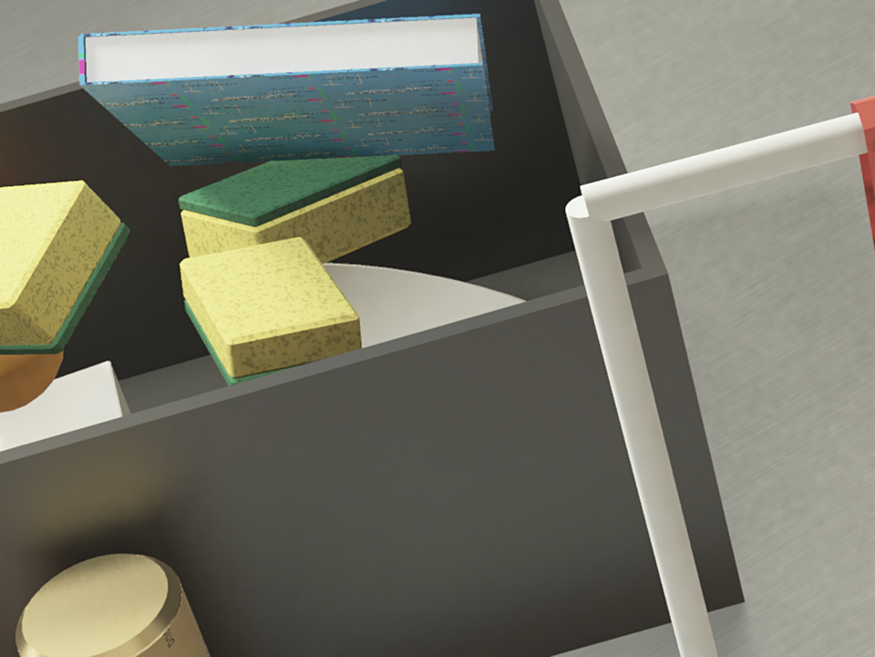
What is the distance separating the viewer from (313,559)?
97.9 centimetres

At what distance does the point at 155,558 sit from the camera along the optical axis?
37.33 inches

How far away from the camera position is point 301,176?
1142mm

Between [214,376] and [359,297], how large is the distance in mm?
105

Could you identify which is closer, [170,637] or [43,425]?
[170,637]

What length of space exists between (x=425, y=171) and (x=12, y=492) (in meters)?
0.35

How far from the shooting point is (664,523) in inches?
26.42

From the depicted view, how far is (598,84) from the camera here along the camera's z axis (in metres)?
1.40

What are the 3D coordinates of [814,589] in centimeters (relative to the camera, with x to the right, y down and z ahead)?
(15.7, 10.9, 101.8)

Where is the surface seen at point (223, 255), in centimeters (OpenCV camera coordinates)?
(-9.3, -3.2, 106.3)

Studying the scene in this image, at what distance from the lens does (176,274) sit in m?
1.24

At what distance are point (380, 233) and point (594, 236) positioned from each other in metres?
0.54

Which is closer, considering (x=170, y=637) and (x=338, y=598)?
(x=170, y=637)

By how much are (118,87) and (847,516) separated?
1.189ft

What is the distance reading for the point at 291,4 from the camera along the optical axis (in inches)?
62.37

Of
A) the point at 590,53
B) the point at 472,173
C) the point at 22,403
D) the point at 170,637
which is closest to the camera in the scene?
the point at 170,637

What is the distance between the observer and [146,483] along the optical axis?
948 millimetres

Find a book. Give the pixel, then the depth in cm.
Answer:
(296, 88), 96.2 cm
